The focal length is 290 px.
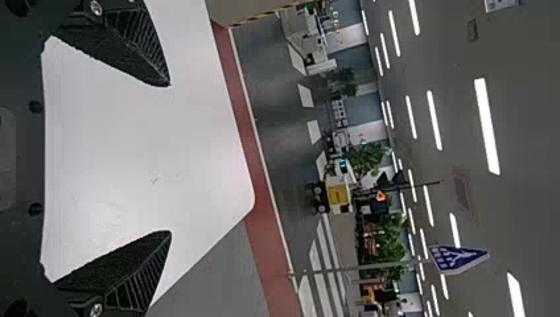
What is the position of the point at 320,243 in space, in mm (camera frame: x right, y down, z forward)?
(674, 1619, 5367)

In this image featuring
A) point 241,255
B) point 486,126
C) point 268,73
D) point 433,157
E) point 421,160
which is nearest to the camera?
point 241,255

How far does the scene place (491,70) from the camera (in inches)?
130.08

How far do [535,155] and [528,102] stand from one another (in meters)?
0.538

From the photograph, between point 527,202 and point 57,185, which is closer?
point 57,185

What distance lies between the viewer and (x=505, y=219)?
3.808 metres

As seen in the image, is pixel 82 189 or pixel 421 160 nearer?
pixel 82 189

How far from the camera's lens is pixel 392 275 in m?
9.593

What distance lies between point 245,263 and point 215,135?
1962 millimetres

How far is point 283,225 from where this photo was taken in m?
3.508

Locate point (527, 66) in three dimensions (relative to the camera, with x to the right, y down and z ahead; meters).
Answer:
(2.282, -0.850, 2.666)

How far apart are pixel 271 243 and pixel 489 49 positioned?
129.09 inches

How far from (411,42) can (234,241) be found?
6.401 meters

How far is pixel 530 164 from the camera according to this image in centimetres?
296.2

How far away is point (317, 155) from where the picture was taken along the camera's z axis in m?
7.385

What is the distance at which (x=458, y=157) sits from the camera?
5082 millimetres

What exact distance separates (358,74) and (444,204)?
7265 millimetres

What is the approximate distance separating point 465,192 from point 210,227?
5692 mm

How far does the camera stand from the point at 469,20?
357.0 centimetres

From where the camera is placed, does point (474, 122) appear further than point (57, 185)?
Yes

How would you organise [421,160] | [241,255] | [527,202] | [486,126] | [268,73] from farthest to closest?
[421,160]
[268,73]
[486,126]
[527,202]
[241,255]

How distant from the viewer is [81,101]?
12.13 inches

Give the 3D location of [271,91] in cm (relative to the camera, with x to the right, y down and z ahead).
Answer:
(-19.3, -98.7, 432.6)
